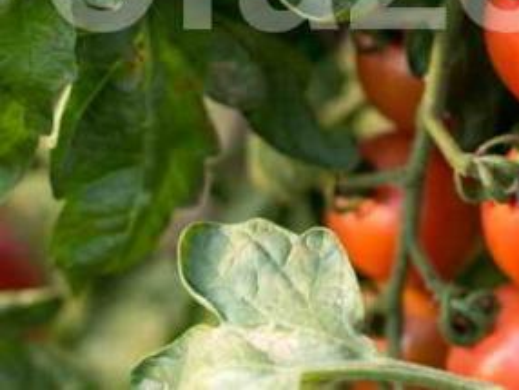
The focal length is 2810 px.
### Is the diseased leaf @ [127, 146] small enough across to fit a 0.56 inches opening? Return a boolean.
false

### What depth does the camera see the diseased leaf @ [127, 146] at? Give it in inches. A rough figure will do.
24 inches

